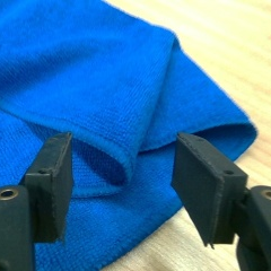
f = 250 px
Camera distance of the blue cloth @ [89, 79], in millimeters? ~160 millimeters
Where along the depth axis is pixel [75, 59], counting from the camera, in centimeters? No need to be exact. ~17 centimeters
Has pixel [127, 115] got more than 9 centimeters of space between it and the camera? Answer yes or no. yes
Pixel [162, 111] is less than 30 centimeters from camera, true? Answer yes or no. yes
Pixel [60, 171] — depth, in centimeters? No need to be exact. ~7 centimeters
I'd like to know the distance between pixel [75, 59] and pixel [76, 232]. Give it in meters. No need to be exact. ~0.12 meters
